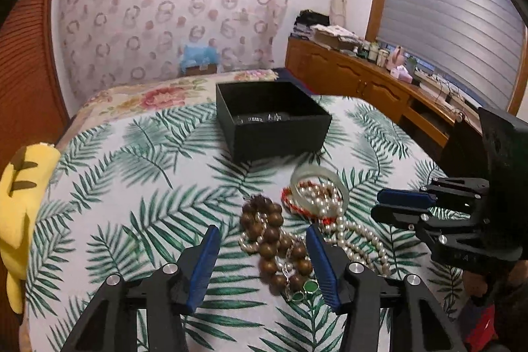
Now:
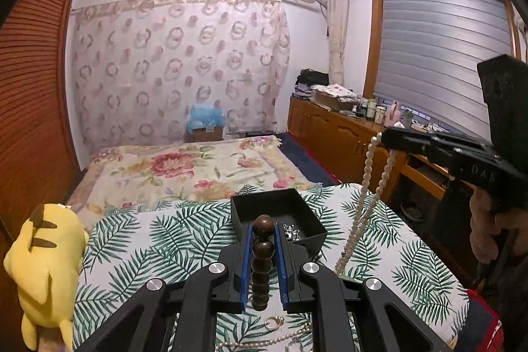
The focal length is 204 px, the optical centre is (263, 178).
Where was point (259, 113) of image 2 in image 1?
[255, 52]
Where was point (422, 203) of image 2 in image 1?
hidden
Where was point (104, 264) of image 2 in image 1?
[69, 175]
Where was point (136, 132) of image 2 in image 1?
[127, 77]
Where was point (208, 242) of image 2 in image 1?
[188, 135]
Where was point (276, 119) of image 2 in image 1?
[273, 58]
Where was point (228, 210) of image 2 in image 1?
[214, 107]
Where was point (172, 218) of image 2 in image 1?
[150, 119]
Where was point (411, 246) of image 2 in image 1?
[425, 165]
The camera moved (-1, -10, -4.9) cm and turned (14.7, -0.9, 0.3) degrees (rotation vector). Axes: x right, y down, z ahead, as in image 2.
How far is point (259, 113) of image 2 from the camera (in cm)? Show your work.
Match in image 1: (255, 52)
Lens distortion: too large to triangulate
Depth ≈ 218.3 cm
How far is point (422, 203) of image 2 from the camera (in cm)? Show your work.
Match in image 1: hidden, so can't triangulate
Depth ≈ 129.9 cm
